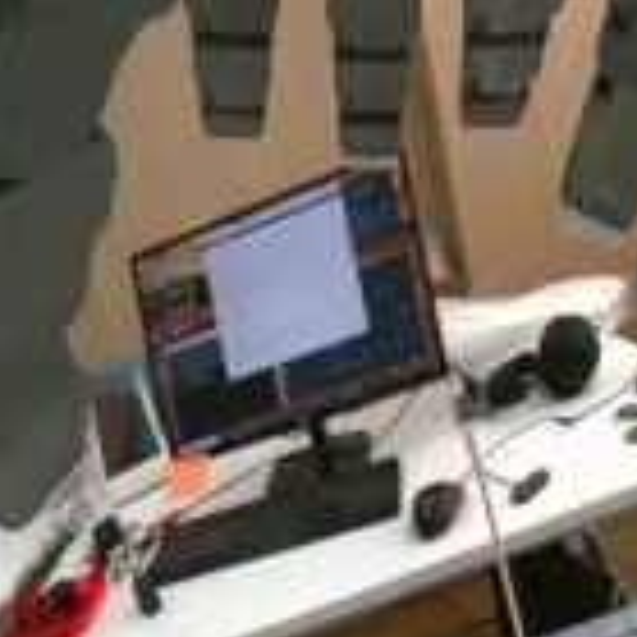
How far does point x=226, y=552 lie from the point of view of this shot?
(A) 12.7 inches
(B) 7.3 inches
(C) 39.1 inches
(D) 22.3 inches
(C) 39.1 inches
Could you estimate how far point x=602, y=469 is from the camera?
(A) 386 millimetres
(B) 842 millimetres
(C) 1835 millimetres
(B) 842 millimetres
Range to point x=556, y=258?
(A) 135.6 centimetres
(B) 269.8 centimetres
(B) 269.8 centimetres
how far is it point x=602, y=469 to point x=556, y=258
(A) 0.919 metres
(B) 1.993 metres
(B) 1.993 metres
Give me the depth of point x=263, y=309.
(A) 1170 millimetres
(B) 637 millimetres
(A) 1170 millimetres
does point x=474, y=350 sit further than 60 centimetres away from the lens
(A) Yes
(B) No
(A) Yes
